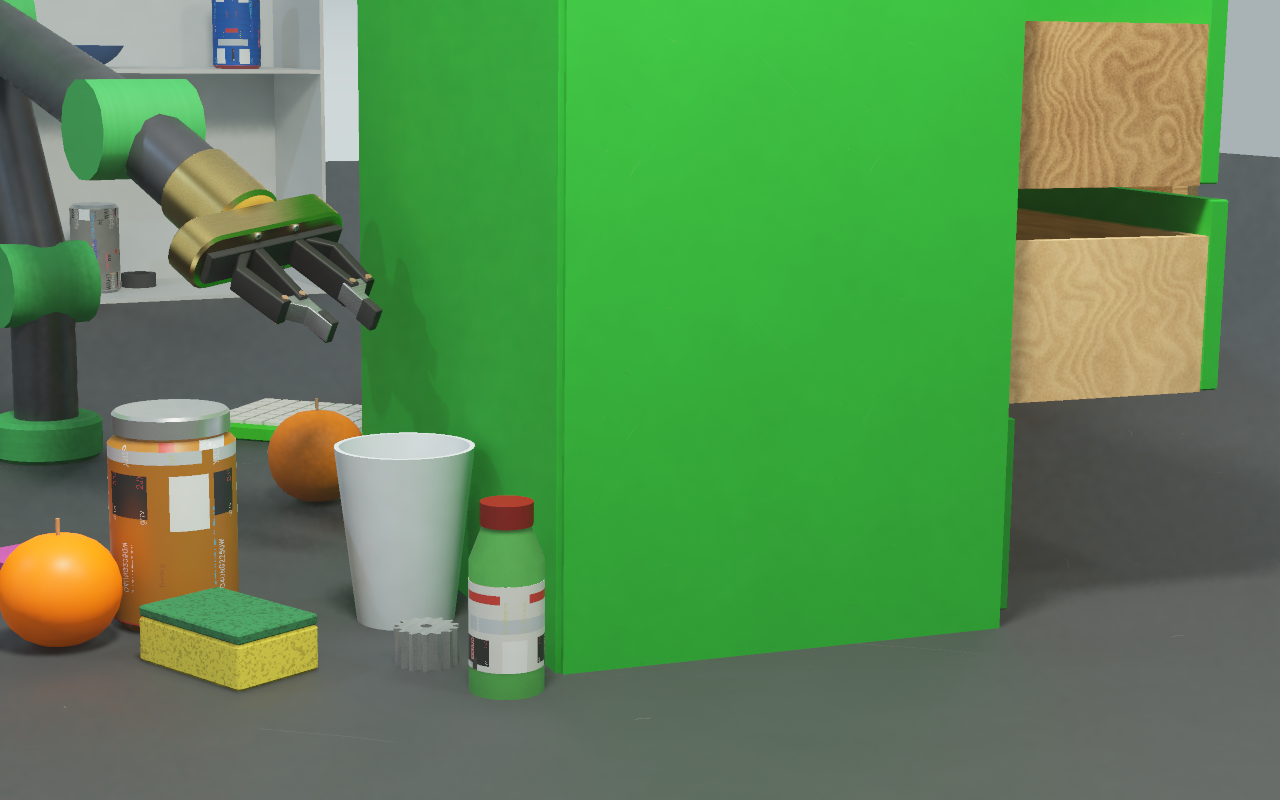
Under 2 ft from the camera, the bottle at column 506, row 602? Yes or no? No.
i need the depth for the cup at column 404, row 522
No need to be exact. About 4 ft.
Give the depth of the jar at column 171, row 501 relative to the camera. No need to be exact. About 4 ft.
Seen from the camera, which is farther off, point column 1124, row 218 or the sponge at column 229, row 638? Point column 1124, row 218.
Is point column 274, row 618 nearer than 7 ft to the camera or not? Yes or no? Yes.
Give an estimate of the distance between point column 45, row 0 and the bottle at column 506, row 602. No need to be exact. About 7 ft.
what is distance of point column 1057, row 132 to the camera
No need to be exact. About 4 ft.
